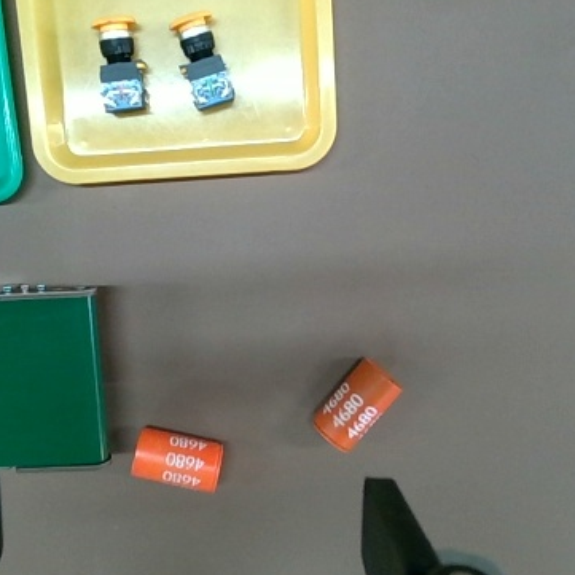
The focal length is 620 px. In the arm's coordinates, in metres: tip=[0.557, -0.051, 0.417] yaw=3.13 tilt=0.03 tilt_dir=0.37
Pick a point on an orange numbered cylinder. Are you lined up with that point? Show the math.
Orange numbered cylinder: pixel (368, 389)
Spot straight below the gripper: (223, 276)
Error right in the picture: about 0.131 m
Error up in the picture: about -0.101 m
Picture right, in the arm's axes = (cos(yaw), sin(yaw)) = (cos(3.13), sin(3.13)) = (-1.000, 0.012)
Picture up, in the arm's axes = (-sin(yaw), cos(yaw)) = (-0.012, -1.000)
Move = error right * picture right + error up * picture up = 0.131 * (-1.000, 0.012) + (-0.101) * (-0.012, -1.000) = (-0.130, 0.103) m
Target = tip + move = (0.557, -0.051) + (-0.130, 0.103) = (0.427, 0.052) m
Distance to move = sqrt((-0.130)^2 + 0.103^2) = 0.166 m
Lined up (within 0.02 m)? 0.166 >= 0.02, so no
